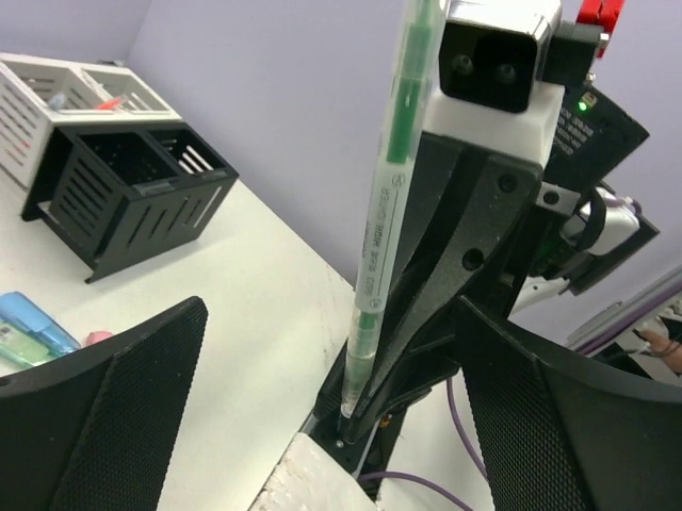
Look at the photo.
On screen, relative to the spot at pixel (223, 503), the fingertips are higher.
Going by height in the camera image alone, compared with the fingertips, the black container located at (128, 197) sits higher.
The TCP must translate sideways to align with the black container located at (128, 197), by 8 in left.
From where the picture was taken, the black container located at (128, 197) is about 16 in away.
